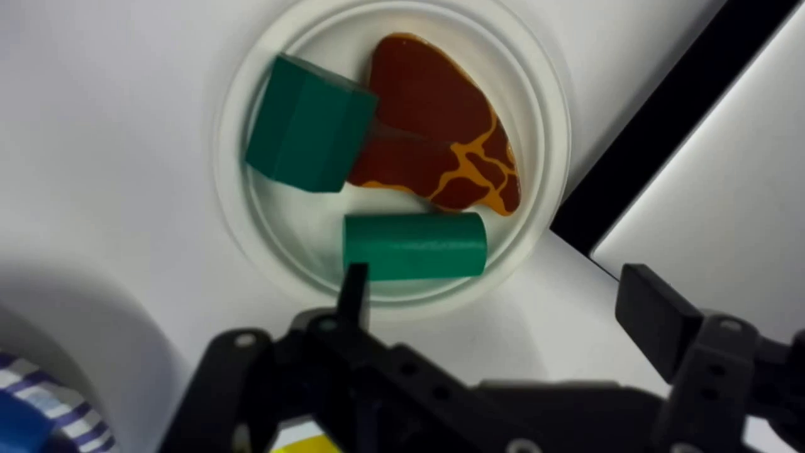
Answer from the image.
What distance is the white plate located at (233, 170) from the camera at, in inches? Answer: That's 7.4 in.
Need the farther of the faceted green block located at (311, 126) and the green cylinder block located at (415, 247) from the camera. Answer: The green cylinder block lies farther out.
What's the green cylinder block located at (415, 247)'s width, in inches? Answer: Close to 1.2 in.
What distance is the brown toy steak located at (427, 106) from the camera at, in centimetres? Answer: Around 19.6 cm.
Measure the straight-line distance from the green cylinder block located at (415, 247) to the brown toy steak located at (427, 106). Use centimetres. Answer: It comes to 6.1 cm.
